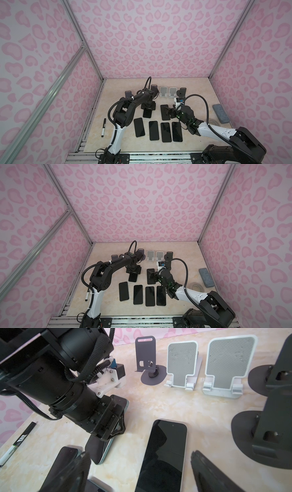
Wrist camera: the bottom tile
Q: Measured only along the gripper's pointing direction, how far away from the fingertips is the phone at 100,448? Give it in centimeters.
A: Something like 11.3 centimeters.
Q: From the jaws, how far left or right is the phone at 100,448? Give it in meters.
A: 0.091 meters to the left, roughly.
